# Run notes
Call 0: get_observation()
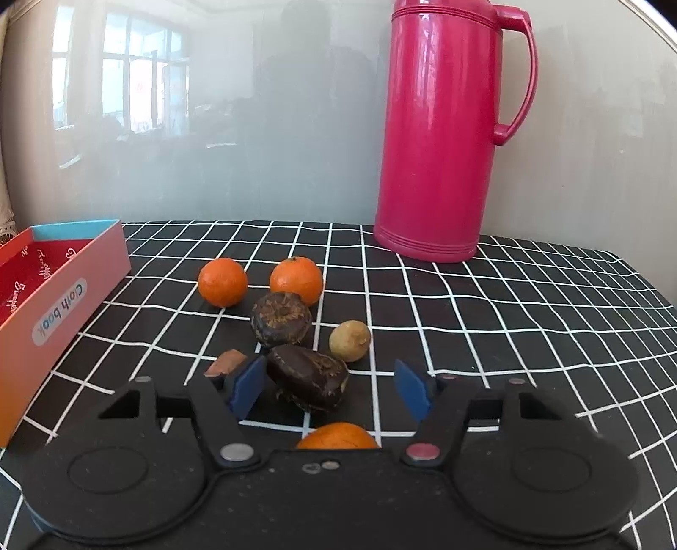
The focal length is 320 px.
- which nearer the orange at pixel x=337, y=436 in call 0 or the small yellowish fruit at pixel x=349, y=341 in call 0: The orange
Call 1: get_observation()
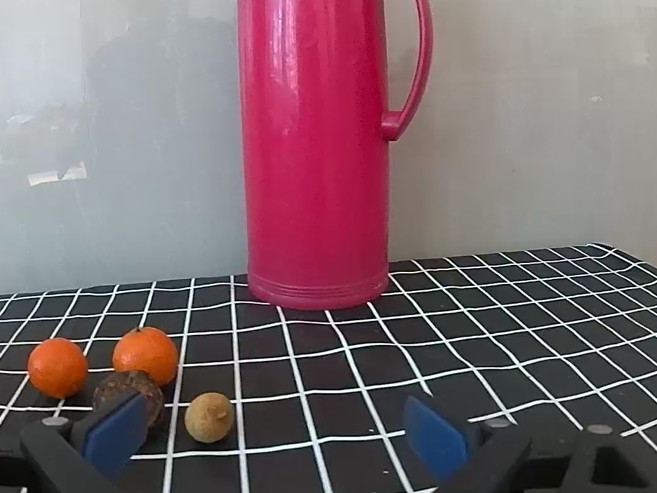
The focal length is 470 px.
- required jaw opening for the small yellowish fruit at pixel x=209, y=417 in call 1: 2.6 centimeters
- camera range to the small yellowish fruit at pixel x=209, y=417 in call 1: 23.4 centimeters
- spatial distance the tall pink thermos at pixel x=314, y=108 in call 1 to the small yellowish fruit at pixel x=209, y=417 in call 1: 24.3 centimeters
